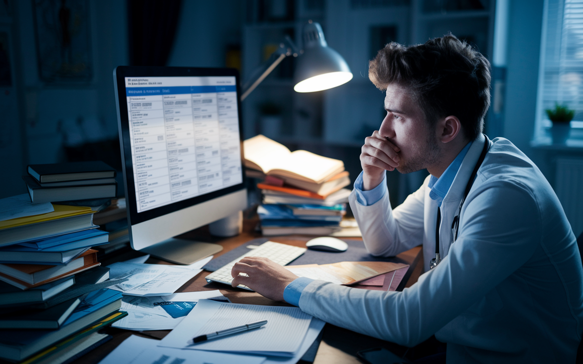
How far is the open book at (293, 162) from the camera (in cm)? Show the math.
Edges: (244, 140), (340, 171)
True size ~ 40.1 cm
Apparent size = sqrt((340 - 244)**2 + (171 - 140)**2) = 101 px
Focal length ~ 410 px
Distance from the camera = focal length * true size / apparent size = 410 * 40.1 / 101 = 162.8 cm
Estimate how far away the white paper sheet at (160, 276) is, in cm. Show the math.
Edges: (109, 270), (201, 271)
True size ~ 24.0 cm
Apparent size = sqrt((201 - 109)**2 + (271 - 270)**2) = 92 px
Distance from the camera = focal length * true size / apparent size = 410 * 24.0 / 92 = 107.0 cm
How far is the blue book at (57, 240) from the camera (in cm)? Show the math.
Edges: (26, 247), (105, 231)
True size ~ 16.0 cm
Apparent size = sqrt((105 - 26)**2 + (247 - 231)**2) = 81 px
Distance from the camera = focal length * true size / apparent size = 410 * 16.0 / 81 = 81.0 cm
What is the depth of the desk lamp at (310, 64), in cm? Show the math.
Edges: (240, 99), (326, 41)
True size ~ 36.1 cm
Apparent size = sqrt((326 - 240)**2 + (99 - 41)**2) = 104 px
Distance from the camera = focal length * true size / apparent size = 410 * 36.1 / 104 = 142.3 cm
